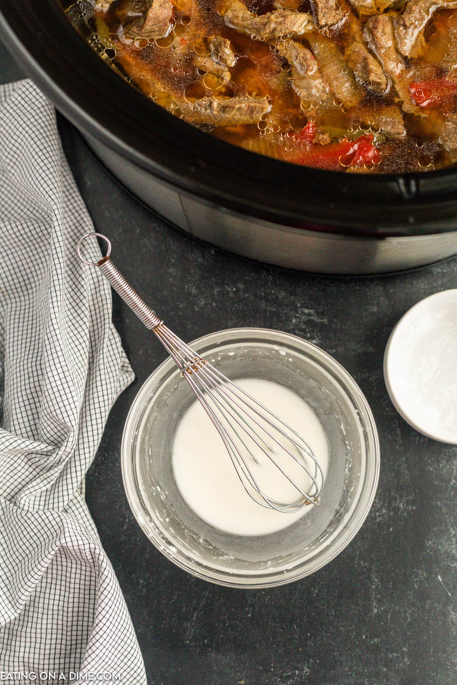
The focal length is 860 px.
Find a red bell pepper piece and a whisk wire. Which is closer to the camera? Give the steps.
Red bell pepper piece: at (342, 154), depth ≈ 41.7 cm
Whisk wire: at (227, 404), depth ≈ 50.9 cm
Compare the depths: 41.7 < 50.9
Closer to the camera: red bell pepper piece
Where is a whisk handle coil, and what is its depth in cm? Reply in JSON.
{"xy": [122, 285], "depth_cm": 41.6}
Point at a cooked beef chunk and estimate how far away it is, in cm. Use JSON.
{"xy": [390, 59], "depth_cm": 41.8}
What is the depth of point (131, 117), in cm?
37.4
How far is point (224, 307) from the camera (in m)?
0.52
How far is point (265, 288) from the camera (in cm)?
51.7
